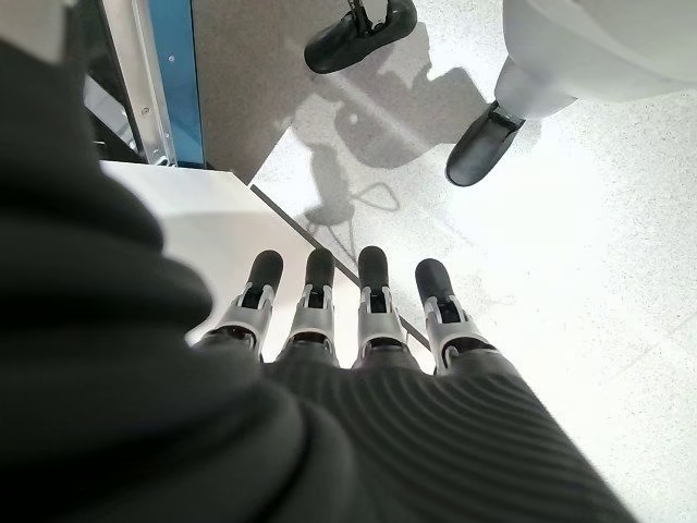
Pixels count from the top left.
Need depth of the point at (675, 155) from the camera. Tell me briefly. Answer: The point at (675, 155) lies at roughly 44.9 centimeters from the camera.
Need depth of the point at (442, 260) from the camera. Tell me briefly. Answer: The point at (442, 260) lies at roughly 57.4 centimeters from the camera.
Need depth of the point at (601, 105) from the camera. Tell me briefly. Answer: The point at (601, 105) lies at roughly 46.2 centimeters from the camera.
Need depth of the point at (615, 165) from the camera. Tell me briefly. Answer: The point at (615, 165) lies at roughly 47.3 centimeters from the camera.
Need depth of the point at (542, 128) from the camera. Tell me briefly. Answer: The point at (542, 128) lies at roughly 49.2 centimeters from the camera.
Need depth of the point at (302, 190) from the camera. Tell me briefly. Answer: The point at (302, 190) lies at roughly 62.0 centimeters from the camera.
